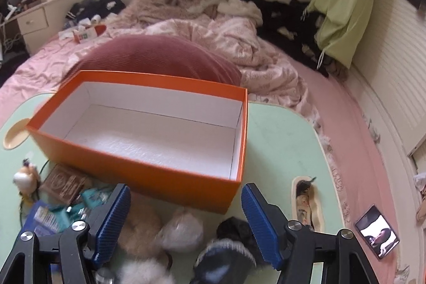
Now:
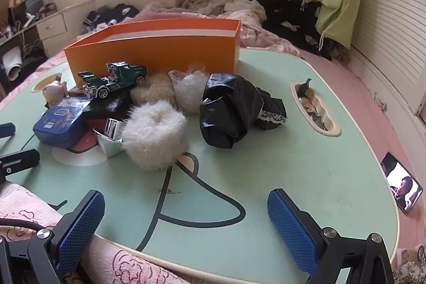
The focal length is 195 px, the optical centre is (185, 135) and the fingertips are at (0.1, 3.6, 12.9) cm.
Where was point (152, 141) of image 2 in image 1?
out of view
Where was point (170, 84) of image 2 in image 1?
[157, 233]
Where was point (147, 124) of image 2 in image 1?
out of view
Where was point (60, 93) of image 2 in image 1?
[32, 185]
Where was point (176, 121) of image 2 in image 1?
out of view
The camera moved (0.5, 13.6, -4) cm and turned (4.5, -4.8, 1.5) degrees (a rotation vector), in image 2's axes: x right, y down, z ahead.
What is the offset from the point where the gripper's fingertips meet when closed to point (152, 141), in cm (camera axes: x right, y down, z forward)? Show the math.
In image 1: out of view, so can't triangulate
Estimated depth ≈ 12.6 cm
Right of the camera = (x − centre x) × depth ÷ focal length = (152 − 185) × 12.6 ÷ 195 = -2.1 cm
Down from the camera = (y − centre y) × depth ÷ focal length = (141 − 135) × 12.6 ÷ 195 = 0.4 cm
From the fingertips = (right, down, depth) − fingertips = (-2.1, 0.4, 12.6) − (0.1, 3.6, 12.9) = (-2.2, -3.2, -0.3) cm
Between the fingers? no
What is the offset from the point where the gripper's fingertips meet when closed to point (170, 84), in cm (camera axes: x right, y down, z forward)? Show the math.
In image 1: (157, 233)
Lens distortion: significant, but it mostly cancels in the depth
With the camera's turn undone = (157, 233) rotated by (-4.5, 4.8, -1.5) degrees = (176, 253)
Parallax in y = 253 − 84 = 169 px
Pixels from centre = 253 − 135 = 118 px
Depth = (focal length × move down − pixels from centre × move ahead) ÷ parallax = (195 × 13.6 − 118 × (-4)) ÷ 169 = (2652 − (-472)) ÷ 169 = 3124 ÷ 169 = 18.5 cm
Right of the camera ≈ -1.5 cm
Down from the camera ≈ -5.0 cm
From the fingertips = (right, down, depth) − fingertips = (-1.5, -5.0, 18.5) − (0.1, 3.6, 12.9) = (-1.6, -8.6, 5.6) cm
Between the fingers? no
